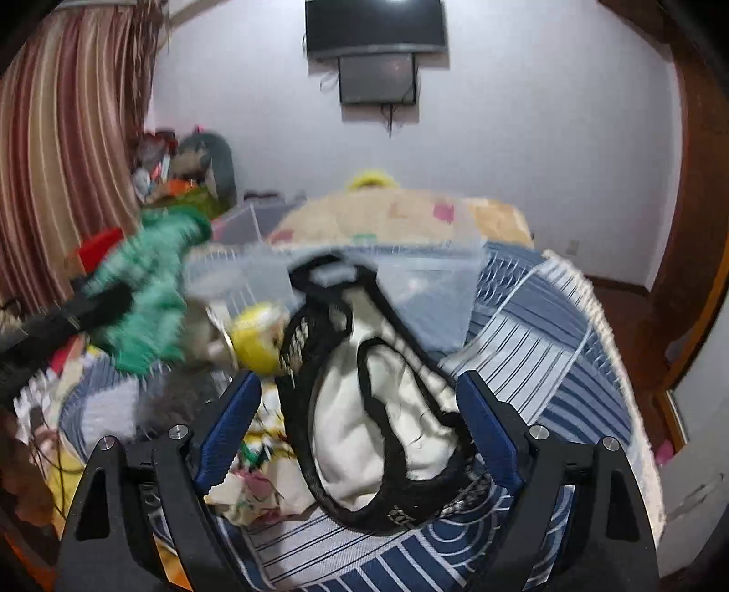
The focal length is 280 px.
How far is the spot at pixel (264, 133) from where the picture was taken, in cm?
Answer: approximately 141.1 cm
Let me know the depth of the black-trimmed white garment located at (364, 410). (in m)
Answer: approximately 0.119 m
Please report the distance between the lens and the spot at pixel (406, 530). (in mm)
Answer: approximately 98 mm
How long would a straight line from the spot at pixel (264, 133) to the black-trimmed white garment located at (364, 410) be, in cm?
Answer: approximately 176.5 cm
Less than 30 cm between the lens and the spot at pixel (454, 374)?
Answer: yes
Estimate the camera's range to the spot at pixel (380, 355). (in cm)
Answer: approximately 13.2 cm
